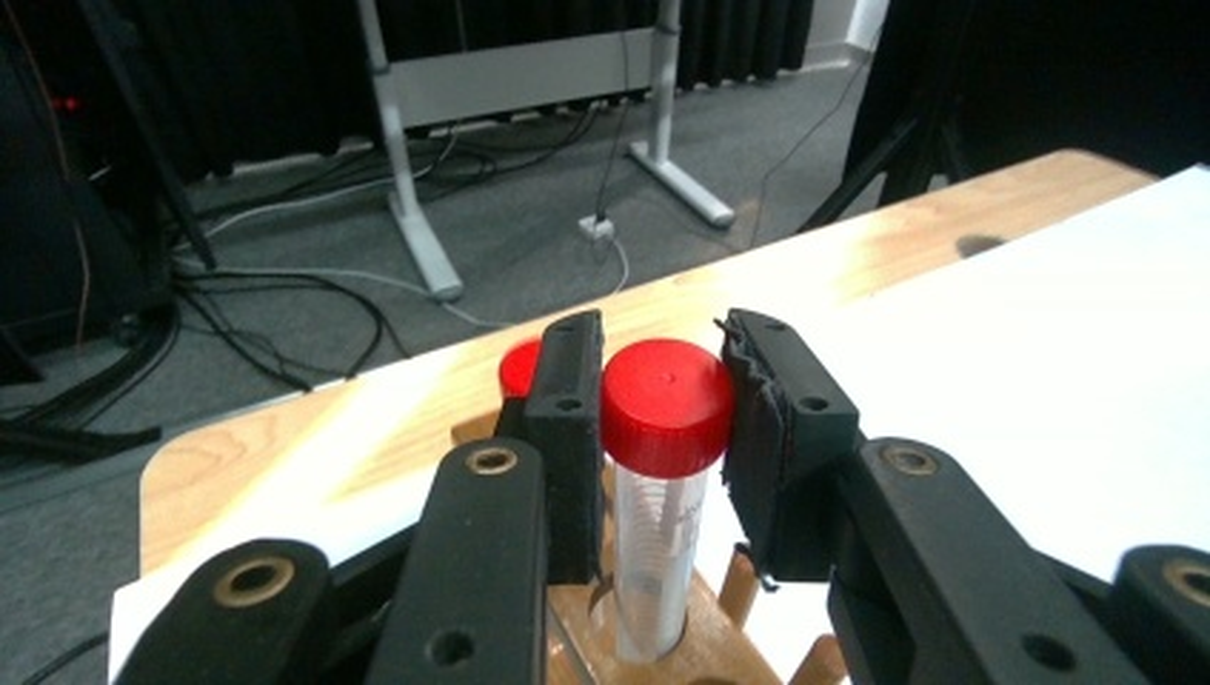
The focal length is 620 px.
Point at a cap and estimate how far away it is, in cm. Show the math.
Location: (666, 383)
Edge pixels: (667, 341), (667, 478)
Apparent size = 478 - 341 = 137 px
Physical size ≈ 2.2 cm
Distance = focal length × physical size / apparent size = 620 × 2.2 / 137 = 10.0 cm
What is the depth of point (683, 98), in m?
2.340
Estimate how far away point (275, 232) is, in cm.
159.8
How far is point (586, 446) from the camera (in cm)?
7.6
